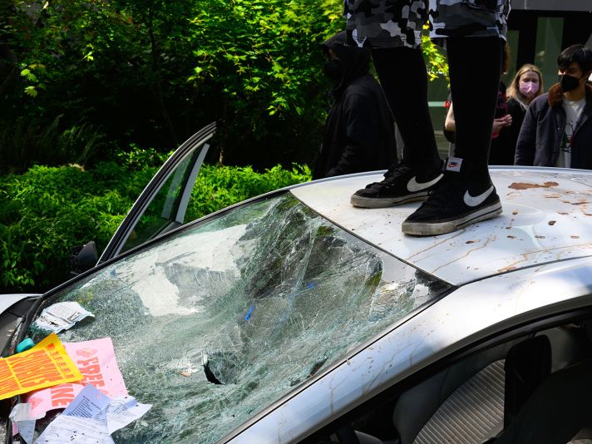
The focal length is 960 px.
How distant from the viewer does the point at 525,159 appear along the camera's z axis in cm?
746

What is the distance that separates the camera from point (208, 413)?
194 cm

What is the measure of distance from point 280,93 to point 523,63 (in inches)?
268

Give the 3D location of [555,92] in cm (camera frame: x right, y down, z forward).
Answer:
(179, -89, 712)

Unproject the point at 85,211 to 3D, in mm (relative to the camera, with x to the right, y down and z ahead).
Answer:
(-1312, -71, 5900)

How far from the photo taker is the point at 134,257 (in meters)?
2.95

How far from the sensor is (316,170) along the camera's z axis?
19.9 ft

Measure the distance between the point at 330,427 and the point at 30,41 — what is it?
20.5 feet

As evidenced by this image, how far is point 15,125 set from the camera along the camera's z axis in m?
8.46

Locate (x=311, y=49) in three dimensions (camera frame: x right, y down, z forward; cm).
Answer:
(12, -148, 851)

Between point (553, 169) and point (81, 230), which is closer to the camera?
point (553, 169)

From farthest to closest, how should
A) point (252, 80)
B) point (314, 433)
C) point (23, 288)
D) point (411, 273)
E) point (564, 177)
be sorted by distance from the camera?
1. point (252, 80)
2. point (23, 288)
3. point (564, 177)
4. point (411, 273)
5. point (314, 433)

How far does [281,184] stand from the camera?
23.2 feet

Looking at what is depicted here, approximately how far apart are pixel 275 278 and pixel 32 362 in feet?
2.15

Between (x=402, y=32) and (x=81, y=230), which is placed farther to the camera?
(x=81, y=230)

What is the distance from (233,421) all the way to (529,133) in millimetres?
5866

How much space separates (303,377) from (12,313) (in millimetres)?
1337

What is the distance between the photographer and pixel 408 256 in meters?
2.13

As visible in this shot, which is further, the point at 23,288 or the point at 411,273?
the point at 23,288

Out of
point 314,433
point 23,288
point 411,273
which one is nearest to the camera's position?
point 314,433

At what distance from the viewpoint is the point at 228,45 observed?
8358 mm

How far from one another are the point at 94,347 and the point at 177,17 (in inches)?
249

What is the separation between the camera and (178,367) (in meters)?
2.21
